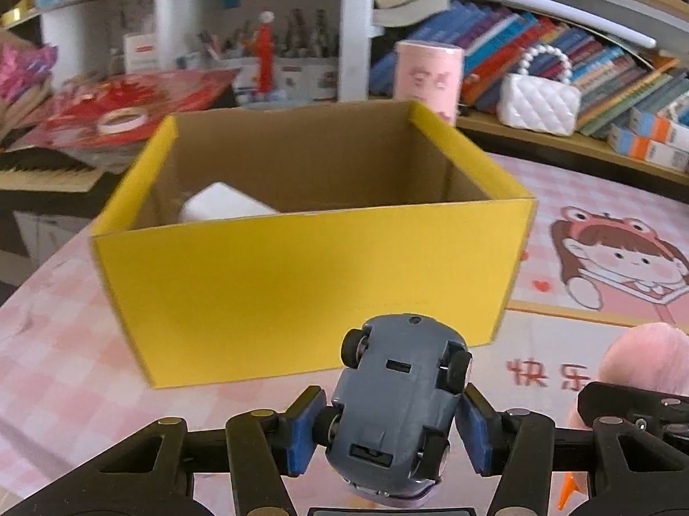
Question: When packing a bag, which of the yellow box located at (396, 216) or the car is the less bulky item to fit in?
Answer: The car.

Question: Which one is the better candidate to be covered up by placing the other over it, the car or the yellow box located at (396, 216)?
Answer: The car.

